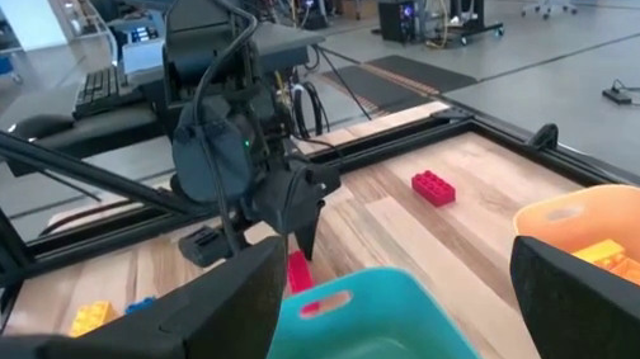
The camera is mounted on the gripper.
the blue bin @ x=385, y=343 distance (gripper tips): 0.29 metres.
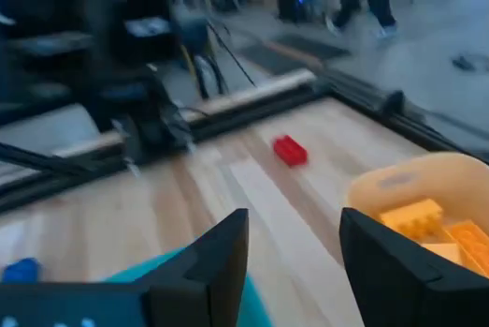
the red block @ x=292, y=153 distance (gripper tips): 0.36 metres.
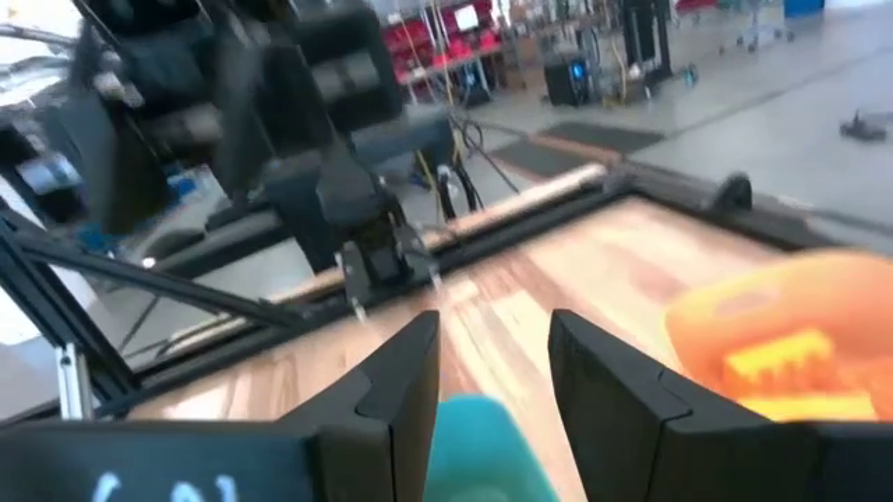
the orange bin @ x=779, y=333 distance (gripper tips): 0.30 metres.
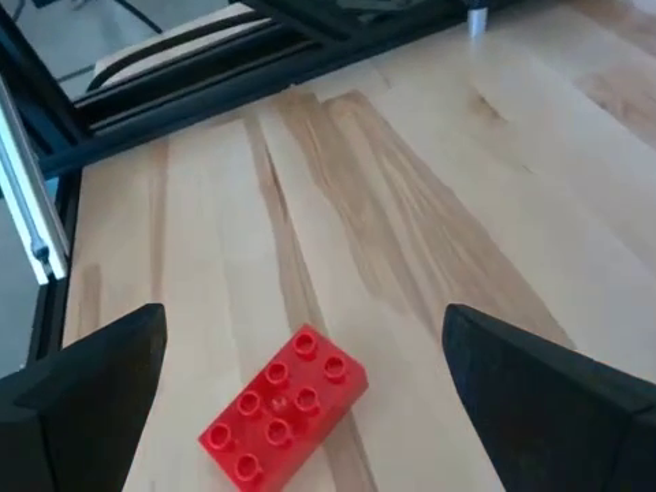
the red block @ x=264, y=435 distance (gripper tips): 0.07 metres.
